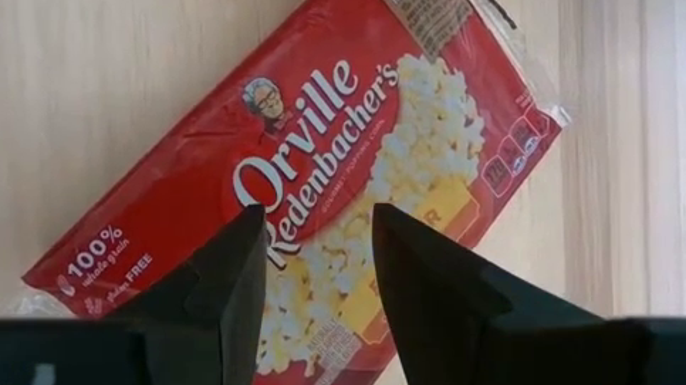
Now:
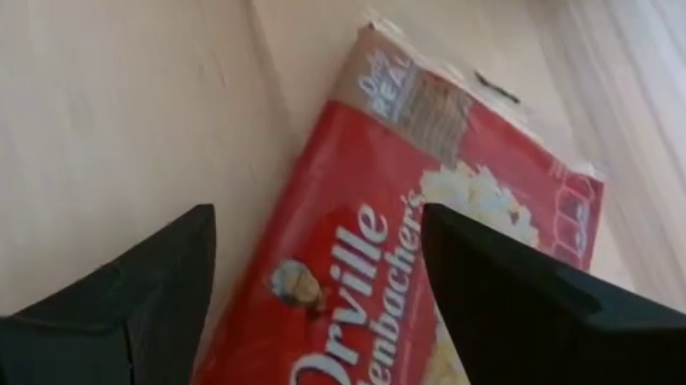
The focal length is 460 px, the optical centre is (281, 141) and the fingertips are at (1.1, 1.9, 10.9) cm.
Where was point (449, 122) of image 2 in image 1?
[444, 21]
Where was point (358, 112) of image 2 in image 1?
out of view
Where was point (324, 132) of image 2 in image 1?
out of view
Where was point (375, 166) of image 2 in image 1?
[365, 33]
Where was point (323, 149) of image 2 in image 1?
[325, 1]
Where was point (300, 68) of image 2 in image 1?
out of view
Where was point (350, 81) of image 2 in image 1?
out of view
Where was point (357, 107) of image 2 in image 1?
out of view
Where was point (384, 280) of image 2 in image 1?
[338, 127]
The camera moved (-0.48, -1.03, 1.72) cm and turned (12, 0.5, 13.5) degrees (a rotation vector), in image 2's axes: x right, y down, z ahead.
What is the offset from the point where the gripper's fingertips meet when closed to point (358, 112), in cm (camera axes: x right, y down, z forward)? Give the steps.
In image 1: out of view, so can't triangulate
Estimated depth: about 12.6 cm
Right of the camera = (x - centre x) * depth / focal length = (358 - 281) * 12.6 / 460 = 2.1 cm
Down from the camera = (y - centre y) * depth / focal length = (112 - 141) * 12.6 / 460 = -0.8 cm
From the fingertips = (right, down, depth) - fingertips = (2.1, -0.8, 12.6) - (1.1, 1.9, 10.9) = (1.0, -2.7, 1.7) cm
Is that point where the fingertips would close? no
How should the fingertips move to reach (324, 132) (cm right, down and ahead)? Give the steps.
In image 1: out of view, so can't triangulate
Estimated depth: about 12.4 cm
Right of the camera = (x - centre x) * depth / focal length = (324 - 281) * 12.4 / 460 = 1.2 cm
Down from the camera = (y - centre y) * depth / focal length = (132 - 141) * 12.4 / 460 = -0.2 cm
From the fingertips = (right, down, depth) - fingertips = (1.2, -0.2, 12.4) - (1.1, 1.9, 10.9) = (0.1, -2.1, 1.5) cm
Is that point where the fingertips would close? no
